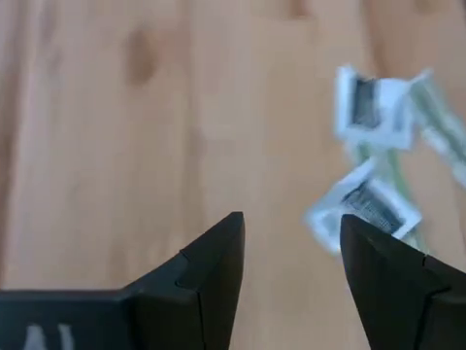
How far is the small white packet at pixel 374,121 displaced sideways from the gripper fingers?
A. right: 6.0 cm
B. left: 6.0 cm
A
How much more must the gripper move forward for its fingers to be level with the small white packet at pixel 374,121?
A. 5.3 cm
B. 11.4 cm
B
